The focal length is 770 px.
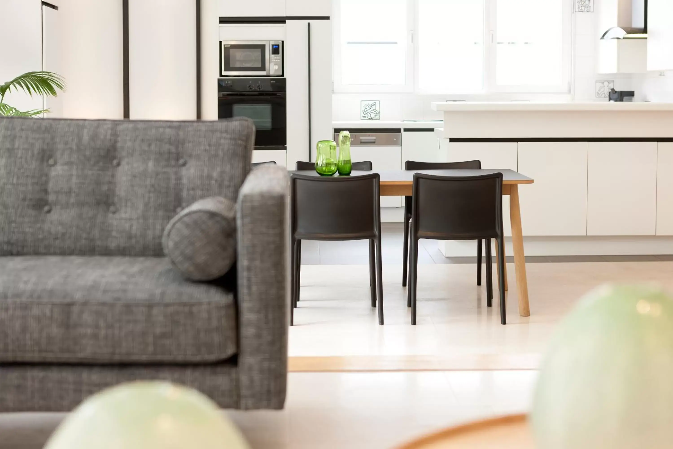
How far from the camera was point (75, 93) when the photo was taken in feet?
21.1

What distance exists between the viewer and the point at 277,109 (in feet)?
22.0

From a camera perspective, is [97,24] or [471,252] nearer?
[471,252]

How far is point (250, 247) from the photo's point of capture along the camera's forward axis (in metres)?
1.89

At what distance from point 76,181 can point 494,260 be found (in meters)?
3.42

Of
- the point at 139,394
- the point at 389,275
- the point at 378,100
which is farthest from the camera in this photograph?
the point at 378,100

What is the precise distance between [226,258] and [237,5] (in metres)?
5.02

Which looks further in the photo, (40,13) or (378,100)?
(378,100)

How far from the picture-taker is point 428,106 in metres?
7.75

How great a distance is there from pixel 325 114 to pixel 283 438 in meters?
4.90

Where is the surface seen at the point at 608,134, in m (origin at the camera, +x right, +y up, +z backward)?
(1.87, 0.62, -5.34)

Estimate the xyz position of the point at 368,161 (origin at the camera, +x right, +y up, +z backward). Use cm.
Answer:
(18, 36, -440)

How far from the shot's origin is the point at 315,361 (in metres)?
2.70

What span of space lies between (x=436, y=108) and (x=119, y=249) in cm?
327

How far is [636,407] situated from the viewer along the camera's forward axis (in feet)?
2.56

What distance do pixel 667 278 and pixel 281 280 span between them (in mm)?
3503

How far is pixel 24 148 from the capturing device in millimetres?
2457

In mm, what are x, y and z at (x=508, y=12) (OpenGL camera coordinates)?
(1727, 2128, -7770)

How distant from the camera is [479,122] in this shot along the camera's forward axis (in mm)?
5297

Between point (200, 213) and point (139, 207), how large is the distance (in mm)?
498

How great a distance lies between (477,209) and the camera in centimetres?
366

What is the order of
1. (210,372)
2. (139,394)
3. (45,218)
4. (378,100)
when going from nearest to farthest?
(139,394) < (210,372) < (45,218) < (378,100)

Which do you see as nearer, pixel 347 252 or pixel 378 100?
pixel 347 252
